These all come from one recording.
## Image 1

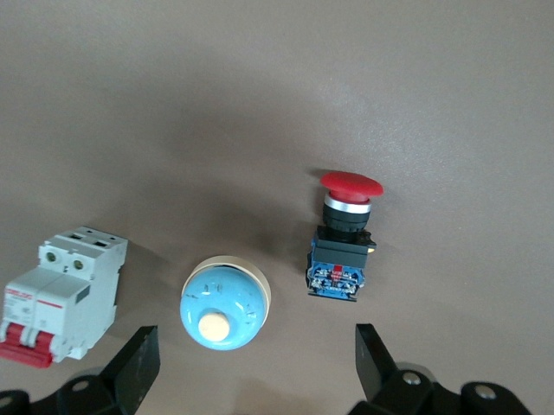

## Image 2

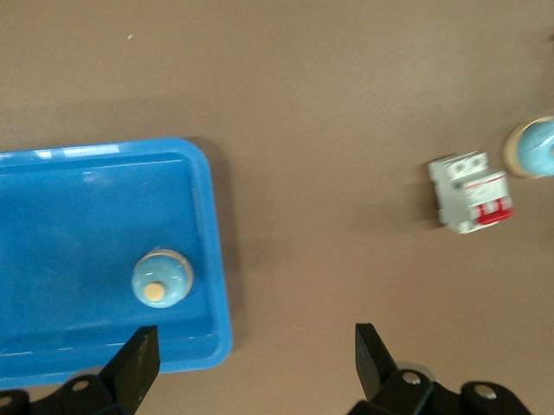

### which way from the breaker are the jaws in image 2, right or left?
left

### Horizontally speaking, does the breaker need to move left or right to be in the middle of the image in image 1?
right

